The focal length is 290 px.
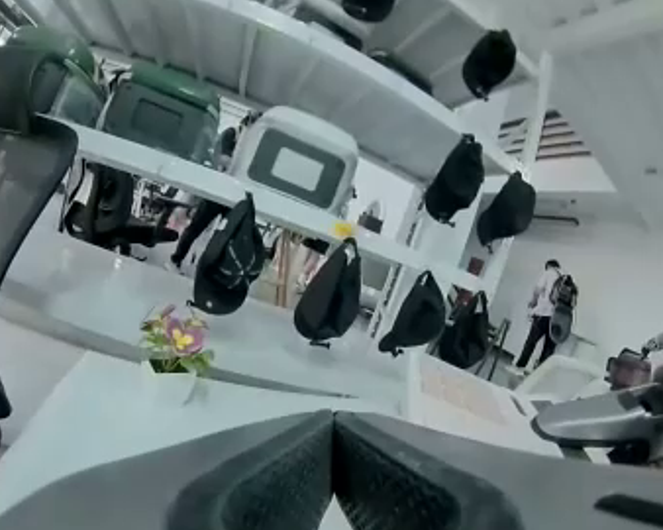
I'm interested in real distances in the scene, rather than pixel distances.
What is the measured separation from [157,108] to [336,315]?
0.686m

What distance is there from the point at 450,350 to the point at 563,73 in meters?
2.263

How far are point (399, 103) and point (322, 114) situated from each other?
0.398 meters

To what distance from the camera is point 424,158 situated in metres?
1.143

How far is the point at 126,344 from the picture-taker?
581 millimetres

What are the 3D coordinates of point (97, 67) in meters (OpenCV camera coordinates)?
(-0.653, -0.560, 0.611)

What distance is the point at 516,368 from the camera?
347.4 centimetres

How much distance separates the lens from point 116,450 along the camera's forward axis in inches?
10.46

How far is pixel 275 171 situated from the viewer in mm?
729

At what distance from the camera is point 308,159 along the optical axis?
746mm

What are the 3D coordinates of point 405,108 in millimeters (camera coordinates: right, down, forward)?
(218, -463, 812)

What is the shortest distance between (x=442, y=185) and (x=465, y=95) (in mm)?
829

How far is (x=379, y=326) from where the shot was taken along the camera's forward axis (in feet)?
4.847

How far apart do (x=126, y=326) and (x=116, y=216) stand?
89.7cm

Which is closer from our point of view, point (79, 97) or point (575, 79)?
point (79, 97)

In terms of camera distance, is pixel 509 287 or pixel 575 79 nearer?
pixel 575 79

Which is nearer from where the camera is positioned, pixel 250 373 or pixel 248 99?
pixel 250 373

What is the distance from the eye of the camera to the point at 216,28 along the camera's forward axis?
0.671 meters

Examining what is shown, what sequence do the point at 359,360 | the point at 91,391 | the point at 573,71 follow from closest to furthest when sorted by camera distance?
the point at 91,391 → the point at 359,360 → the point at 573,71

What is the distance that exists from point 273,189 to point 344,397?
530 mm

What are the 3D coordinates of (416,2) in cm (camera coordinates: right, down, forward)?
(29.1, -88.6, 79.7)

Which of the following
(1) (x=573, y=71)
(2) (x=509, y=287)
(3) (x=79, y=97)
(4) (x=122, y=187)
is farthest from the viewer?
(2) (x=509, y=287)

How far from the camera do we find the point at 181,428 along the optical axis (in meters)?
0.354
